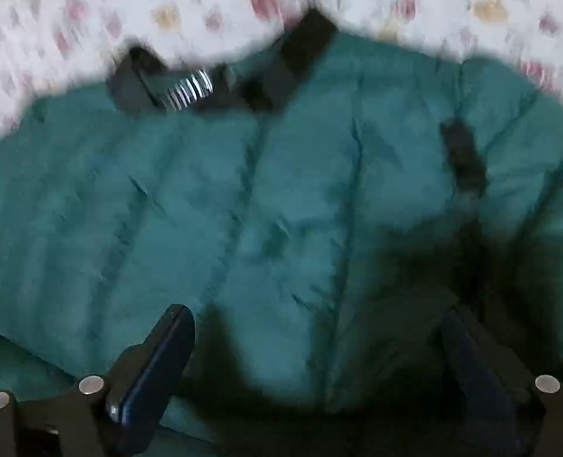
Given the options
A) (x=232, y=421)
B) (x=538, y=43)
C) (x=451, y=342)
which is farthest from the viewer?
(x=538, y=43)

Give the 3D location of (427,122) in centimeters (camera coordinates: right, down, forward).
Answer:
(7.4, -5.4, 16.8)

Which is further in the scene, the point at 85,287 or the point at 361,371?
the point at 85,287

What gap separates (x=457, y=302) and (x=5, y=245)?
0.248 metres

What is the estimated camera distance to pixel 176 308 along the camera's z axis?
11.1 cm

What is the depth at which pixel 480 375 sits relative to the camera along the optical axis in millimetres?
79

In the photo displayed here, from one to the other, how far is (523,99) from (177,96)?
0.209m

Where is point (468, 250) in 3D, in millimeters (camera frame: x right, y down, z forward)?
(74, 10, 130)

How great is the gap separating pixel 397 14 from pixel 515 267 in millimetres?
189

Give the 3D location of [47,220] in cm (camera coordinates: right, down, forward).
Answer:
(-13.2, -0.3, 17.3)

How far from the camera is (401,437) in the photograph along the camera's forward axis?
11.3 cm

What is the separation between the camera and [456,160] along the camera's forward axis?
141mm

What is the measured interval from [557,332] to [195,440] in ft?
0.481

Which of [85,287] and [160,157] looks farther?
[160,157]

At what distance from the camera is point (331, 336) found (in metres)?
0.128

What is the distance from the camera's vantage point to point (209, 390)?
13.2 centimetres

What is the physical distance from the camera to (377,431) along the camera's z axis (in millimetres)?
116

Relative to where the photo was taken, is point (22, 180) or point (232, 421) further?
point (22, 180)

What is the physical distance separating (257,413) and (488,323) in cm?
9.6

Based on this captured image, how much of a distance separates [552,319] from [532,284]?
1.7cm

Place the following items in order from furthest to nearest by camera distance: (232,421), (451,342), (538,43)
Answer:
(538,43) > (232,421) > (451,342)

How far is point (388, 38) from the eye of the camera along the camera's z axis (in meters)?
0.217

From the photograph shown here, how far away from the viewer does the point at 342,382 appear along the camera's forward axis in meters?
0.121
